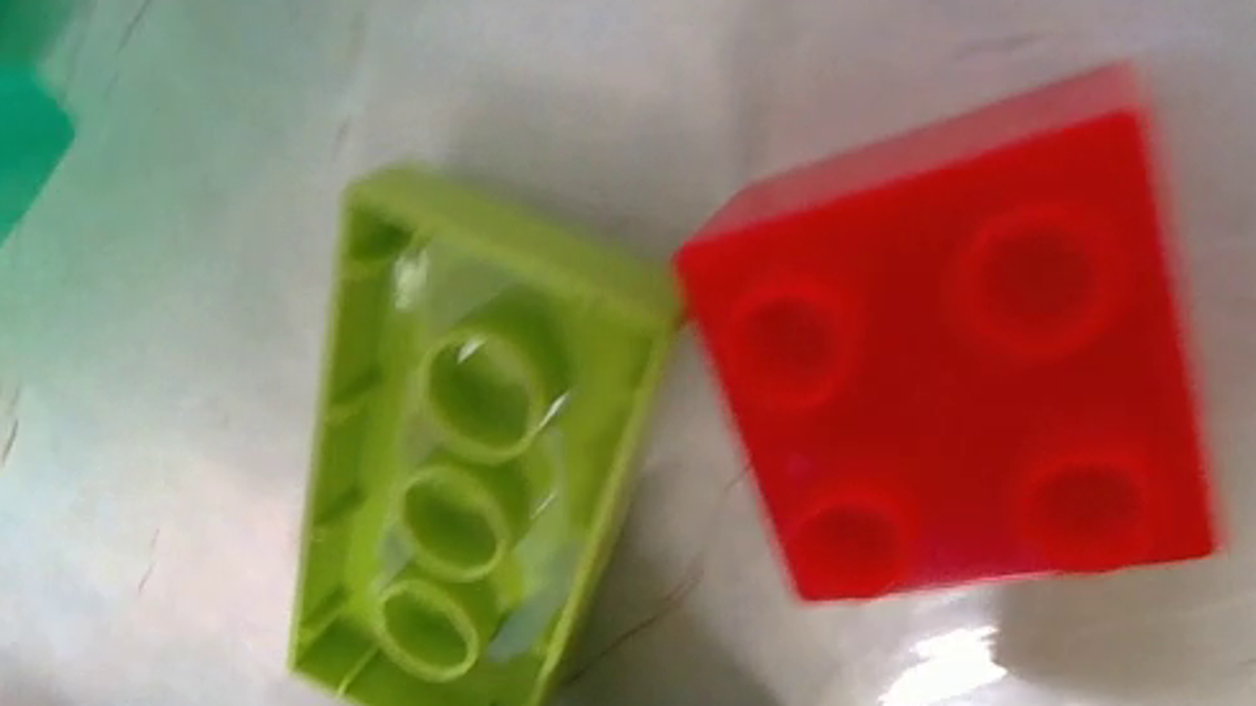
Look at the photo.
Query: Give me the range from the camera to the small red plastic brick at x=938, y=319.
A. 6.9 cm
B. 3.2 cm
Result: A
Query: Teleop here, how wide is the small red plastic brick at x=938, y=319 so I can set the jaws?
A. 5.0 cm
B. 1.8 cm
C. 3.0 cm
Result: C
